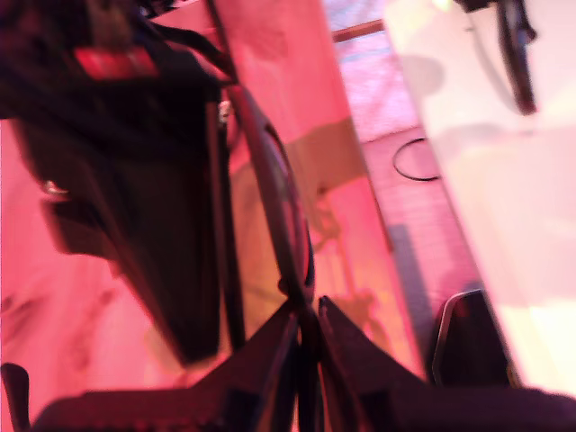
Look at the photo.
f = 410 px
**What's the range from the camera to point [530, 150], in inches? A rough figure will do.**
10 inches

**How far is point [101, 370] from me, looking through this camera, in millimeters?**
290 millimeters

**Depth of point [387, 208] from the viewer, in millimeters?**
1007 millimeters

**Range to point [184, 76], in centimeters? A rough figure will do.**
13 centimeters

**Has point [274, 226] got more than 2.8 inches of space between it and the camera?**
yep

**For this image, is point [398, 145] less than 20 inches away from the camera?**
nope

